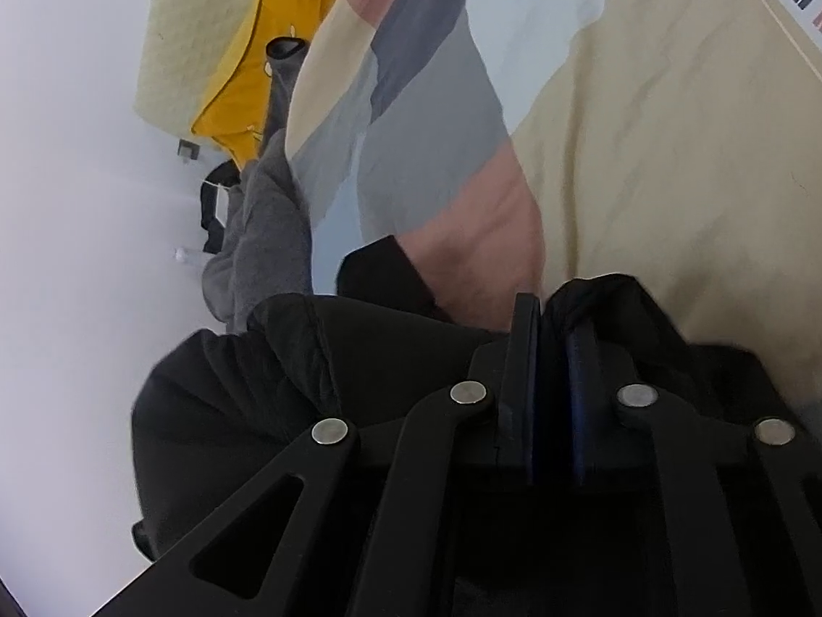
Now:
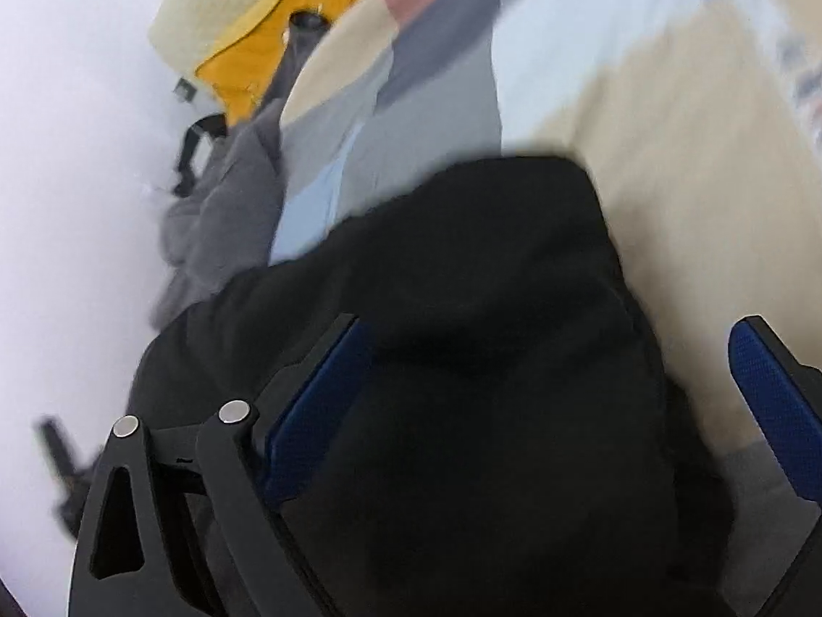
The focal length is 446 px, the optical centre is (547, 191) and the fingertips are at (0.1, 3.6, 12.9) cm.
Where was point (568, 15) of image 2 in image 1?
out of view
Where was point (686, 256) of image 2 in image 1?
[723, 209]
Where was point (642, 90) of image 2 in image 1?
[635, 35]
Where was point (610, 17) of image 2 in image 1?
out of view
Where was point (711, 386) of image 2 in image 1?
[776, 343]
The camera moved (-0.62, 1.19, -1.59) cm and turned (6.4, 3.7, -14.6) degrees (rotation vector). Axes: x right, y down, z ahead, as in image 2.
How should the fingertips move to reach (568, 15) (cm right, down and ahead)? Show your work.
In image 1: out of view, so can't triangulate
Estimated depth ≈ 33.0 cm
Right of the camera ≈ 1.6 cm
Down from the camera ≈ -13.7 cm
From the fingertips = (right, down, depth) − fingertips = (1.6, -13.7, 33.0) − (0.1, 3.6, 12.9) = (1.5, -17.3, 20.1) cm
If I closed now, would that point be between the fingertips? no
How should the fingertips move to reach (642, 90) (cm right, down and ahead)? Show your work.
In image 1: (635, 35)
Lens distortion: too large to triangulate
Estimated depth ≈ 25.7 cm
Right of the camera ≈ 5.6 cm
Down from the camera ≈ -6.0 cm
From the fingertips = (right, down, depth) − fingertips = (5.6, -6.0, 25.7) − (0.1, 3.6, 12.9) = (5.5, -9.6, 12.8) cm
If I closed now, would that point be between the fingertips? no
